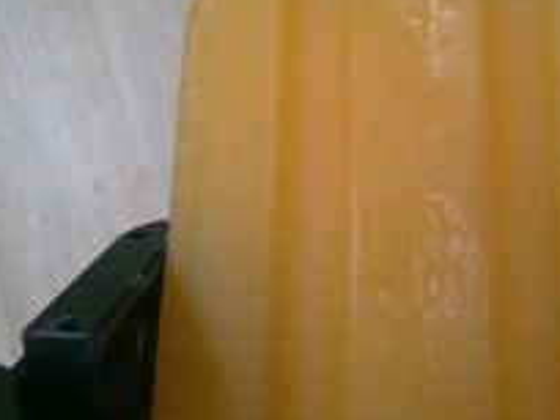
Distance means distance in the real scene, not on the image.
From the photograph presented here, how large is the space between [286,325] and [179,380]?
0.050 ft

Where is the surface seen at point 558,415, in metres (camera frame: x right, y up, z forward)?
(0.035, -0.026, 0.072)

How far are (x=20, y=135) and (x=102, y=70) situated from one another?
0.03 meters

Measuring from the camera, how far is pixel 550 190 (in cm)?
7.8

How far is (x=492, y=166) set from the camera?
80 mm

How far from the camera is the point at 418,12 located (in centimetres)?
8.5

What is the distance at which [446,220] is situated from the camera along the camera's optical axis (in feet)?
0.26

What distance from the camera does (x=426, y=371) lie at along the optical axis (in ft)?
0.24

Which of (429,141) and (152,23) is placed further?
(152,23)

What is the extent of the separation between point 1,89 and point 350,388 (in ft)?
0.41

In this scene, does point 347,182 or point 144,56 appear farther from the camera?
point 144,56

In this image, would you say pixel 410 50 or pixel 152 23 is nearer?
pixel 410 50

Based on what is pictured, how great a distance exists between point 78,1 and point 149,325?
11.4cm

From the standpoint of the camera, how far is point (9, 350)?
0.15 meters

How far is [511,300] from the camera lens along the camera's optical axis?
3.00 inches

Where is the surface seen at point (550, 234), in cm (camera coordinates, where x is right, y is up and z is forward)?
(3.6, -0.3, 7.7)

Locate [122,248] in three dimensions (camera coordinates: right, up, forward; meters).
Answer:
(-0.022, -0.005, 0.086)

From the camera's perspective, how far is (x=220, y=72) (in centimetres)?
8.7

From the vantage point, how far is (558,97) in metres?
0.08
